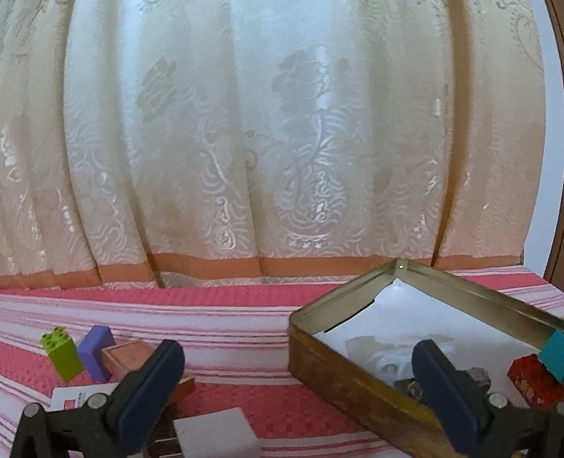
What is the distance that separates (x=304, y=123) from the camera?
30.7 cm

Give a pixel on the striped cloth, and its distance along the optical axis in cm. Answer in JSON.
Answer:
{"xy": [224, 343], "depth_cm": 25.0}

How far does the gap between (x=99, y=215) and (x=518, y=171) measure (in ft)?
2.11

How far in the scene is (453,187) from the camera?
345mm

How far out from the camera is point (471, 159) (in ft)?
1.03

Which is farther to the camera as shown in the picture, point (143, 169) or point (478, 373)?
point (143, 169)

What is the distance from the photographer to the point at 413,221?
366 millimetres

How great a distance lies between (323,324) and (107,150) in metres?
0.32

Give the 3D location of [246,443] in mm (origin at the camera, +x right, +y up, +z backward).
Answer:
(-24, -126, -126)

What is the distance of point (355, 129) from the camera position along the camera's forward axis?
11.97 inches

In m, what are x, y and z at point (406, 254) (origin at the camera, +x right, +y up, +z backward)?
(0.186, -0.035, -0.381)

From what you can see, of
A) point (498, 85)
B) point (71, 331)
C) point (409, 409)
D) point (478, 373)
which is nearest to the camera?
point (409, 409)

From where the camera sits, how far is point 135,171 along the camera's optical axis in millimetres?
339

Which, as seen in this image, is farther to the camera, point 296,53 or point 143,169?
point 143,169

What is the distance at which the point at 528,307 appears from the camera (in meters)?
0.20

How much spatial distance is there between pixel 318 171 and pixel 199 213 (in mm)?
155

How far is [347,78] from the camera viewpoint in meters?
0.28

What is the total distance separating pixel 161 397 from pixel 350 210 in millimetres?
309
